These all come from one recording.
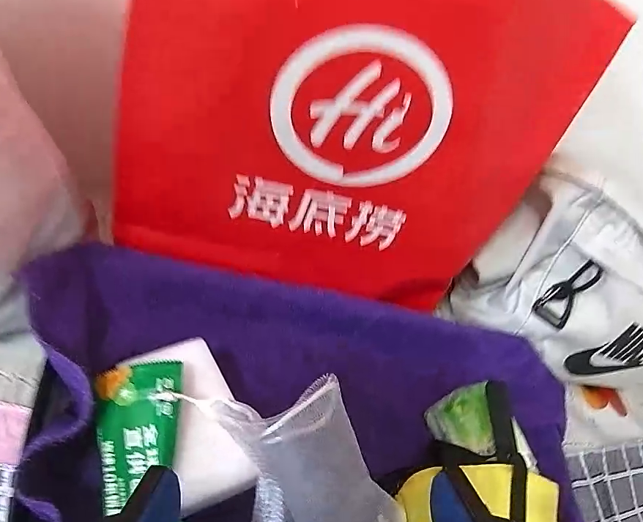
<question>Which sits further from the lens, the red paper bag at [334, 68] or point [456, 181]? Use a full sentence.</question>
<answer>Out of point [456, 181] and the red paper bag at [334, 68], the one further from the camera is point [456, 181].</answer>
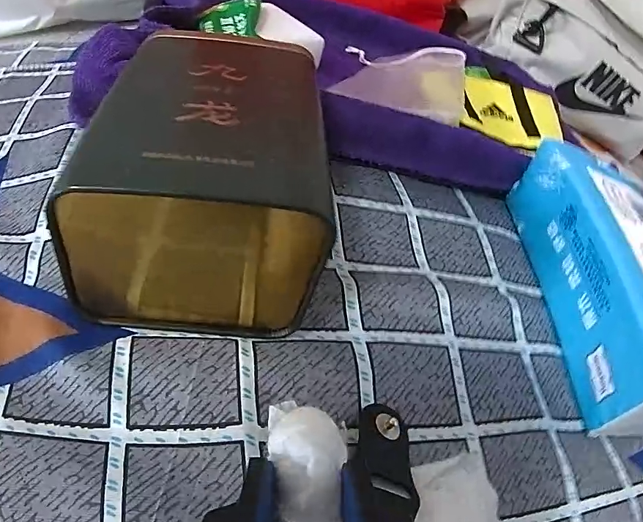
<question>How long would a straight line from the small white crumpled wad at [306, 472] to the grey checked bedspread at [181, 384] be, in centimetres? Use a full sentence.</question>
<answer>Between the small white crumpled wad at [306, 472] and the grey checked bedspread at [181, 384], the distance is 5.3 centimetres.</answer>
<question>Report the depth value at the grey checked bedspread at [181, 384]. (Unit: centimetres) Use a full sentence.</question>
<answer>In camera coordinates, the grey checked bedspread at [181, 384] has a depth of 13.7 centimetres.</answer>
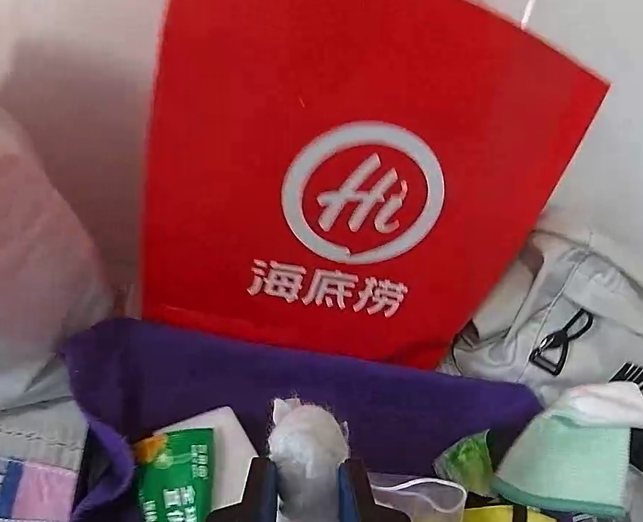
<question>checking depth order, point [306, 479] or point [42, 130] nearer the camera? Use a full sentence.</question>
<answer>Between point [306, 479] and point [42, 130], the one that comes first in depth is point [306, 479].</answer>
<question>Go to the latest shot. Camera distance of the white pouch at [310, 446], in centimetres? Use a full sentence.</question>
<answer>In camera coordinates, the white pouch at [310, 446] has a depth of 11.3 centimetres.</answer>
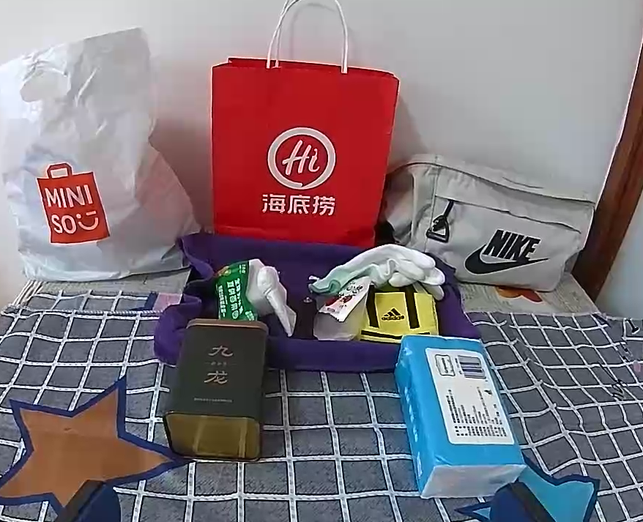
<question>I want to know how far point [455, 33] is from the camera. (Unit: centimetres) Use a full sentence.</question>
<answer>Seen from the camera, point [455, 33] lies at a depth of 61.6 centimetres.</answer>
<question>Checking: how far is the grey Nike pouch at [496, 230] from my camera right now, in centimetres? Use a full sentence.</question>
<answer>The grey Nike pouch at [496, 230] is at a depth of 62.5 centimetres.</answer>
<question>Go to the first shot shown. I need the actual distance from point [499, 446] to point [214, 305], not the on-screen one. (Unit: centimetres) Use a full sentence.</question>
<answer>Point [214, 305] lies at a distance from point [499, 446] of about 19.8 centimetres.</answer>
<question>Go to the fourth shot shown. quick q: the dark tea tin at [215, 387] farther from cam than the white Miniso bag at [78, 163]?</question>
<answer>no</answer>
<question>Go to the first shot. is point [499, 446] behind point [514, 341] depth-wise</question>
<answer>no</answer>
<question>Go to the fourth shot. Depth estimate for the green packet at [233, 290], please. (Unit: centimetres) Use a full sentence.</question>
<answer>By my estimate, the green packet at [233, 290] is 51.9 centimetres from the camera.</answer>
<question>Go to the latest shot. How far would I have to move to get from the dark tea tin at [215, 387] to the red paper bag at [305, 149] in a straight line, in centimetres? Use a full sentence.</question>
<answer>The dark tea tin at [215, 387] and the red paper bag at [305, 149] sit about 33.5 centimetres from each other.</answer>
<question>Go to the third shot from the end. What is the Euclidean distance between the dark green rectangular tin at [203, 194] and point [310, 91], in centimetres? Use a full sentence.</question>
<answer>The dark green rectangular tin at [203, 194] and point [310, 91] are 7.7 centimetres apart.</answer>
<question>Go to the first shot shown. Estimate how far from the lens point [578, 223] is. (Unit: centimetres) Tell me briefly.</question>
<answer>The z-distance from the camera to point [578, 223] is 29.1 centimetres.</answer>
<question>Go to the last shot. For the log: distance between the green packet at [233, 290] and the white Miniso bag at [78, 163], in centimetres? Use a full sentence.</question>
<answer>The 3D distance between the green packet at [233, 290] and the white Miniso bag at [78, 163] comes to 23.6 centimetres.</answer>
